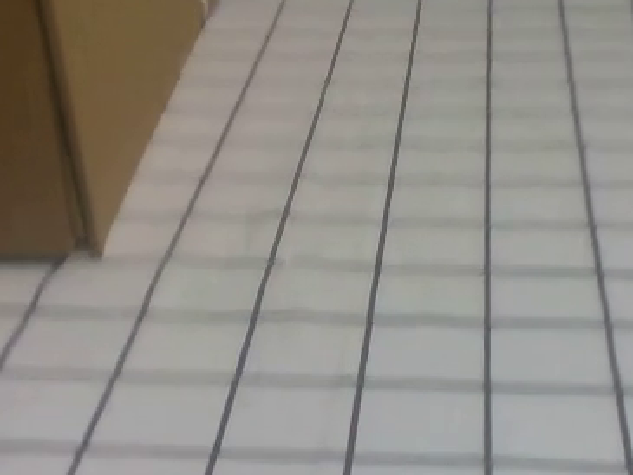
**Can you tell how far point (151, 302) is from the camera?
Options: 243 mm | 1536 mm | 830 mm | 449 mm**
449 mm

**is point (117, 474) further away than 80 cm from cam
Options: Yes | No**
No

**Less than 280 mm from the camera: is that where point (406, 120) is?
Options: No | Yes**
No

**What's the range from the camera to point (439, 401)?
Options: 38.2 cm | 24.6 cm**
38.2 cm

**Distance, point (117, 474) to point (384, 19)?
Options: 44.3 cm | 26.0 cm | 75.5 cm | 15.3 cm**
44.3 cm

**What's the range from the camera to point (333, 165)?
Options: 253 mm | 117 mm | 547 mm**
547 mm

